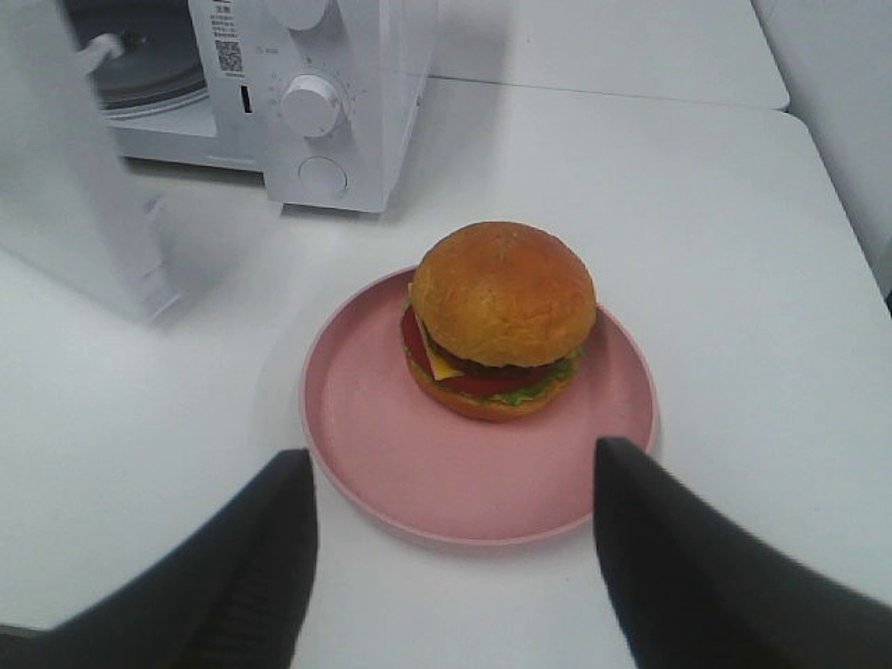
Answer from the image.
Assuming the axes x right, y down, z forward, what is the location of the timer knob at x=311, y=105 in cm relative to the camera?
-8.7, -13.1, 45.3
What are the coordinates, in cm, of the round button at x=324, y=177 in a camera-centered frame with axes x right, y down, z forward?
-9.0, -9.6, 51.6
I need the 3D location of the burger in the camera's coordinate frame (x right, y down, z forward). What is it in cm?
2.8, 0.3, 36.7
